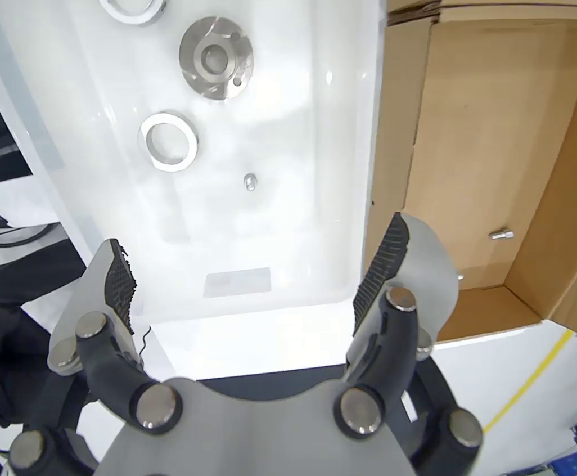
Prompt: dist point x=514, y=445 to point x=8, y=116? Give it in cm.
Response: 515.2 cm.

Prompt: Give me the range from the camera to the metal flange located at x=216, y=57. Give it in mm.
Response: 178 mm.

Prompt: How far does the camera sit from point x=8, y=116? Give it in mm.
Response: 122 mm.

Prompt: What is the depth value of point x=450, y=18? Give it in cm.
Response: 14.4 cm.

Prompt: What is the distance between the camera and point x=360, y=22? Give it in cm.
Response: 19.3 cm.

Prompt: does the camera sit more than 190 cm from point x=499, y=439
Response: Yes.

